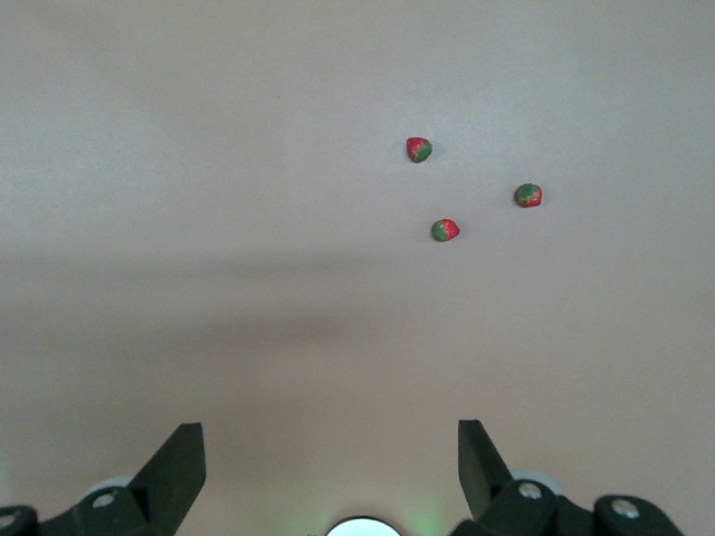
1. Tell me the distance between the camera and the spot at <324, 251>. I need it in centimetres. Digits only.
64.1
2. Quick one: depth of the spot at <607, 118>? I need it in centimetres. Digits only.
58.2
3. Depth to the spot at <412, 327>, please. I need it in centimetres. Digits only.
65.5
